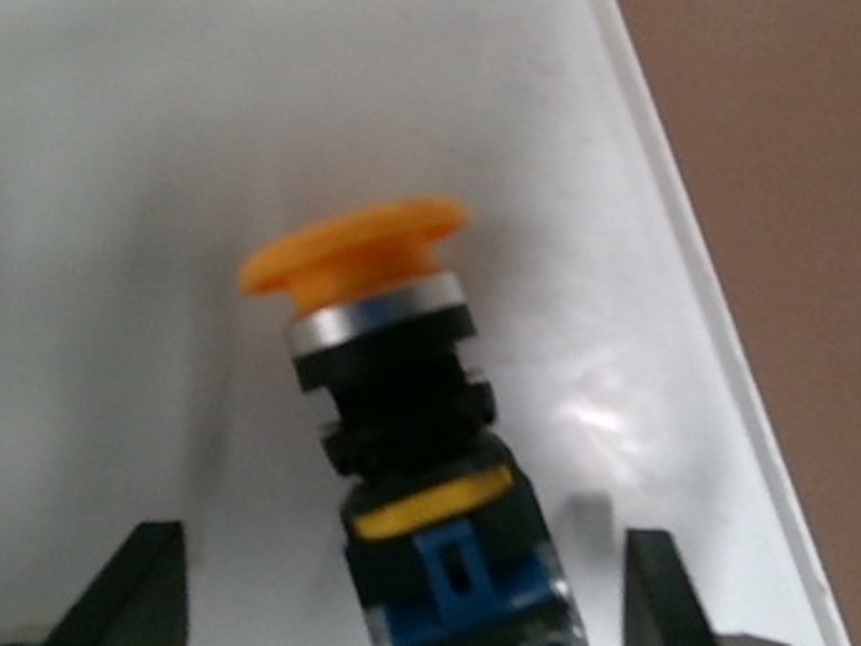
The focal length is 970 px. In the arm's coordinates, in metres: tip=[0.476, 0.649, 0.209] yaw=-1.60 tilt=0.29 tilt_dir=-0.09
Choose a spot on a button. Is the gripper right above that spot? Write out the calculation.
Button: at (409, 464)
Going straight down, the gripper lands at: (413, 569)
Error right in the picture ≈ 0.000 m
Error up in the picture ≈ 0.019 m
Picture right, in the arm's axes = (cos(yaw), sin(yaw)) = (cos(-1.60), sin(-1.60)) = (-0.029, -1.000)
Picture up, in the arm's axes = (-sin(yaw), cos(yaw)) = (1.000, -0.029)
Move = error right × picture right + error up × picture up = 0.000 × (-0.029, -1.000) + 0.019 × (1.000, -0.029) = (0.019, -0.001) m
Goal = tip + move = (0.476, 0.649) + (0.019, -0.001) = (0.495, 0.648) m
Length of the move = √(0.019² + (-0.001)²) = 0.019 m
Lined up (within 0.02 m)? 0.019 < 0.02, so yes
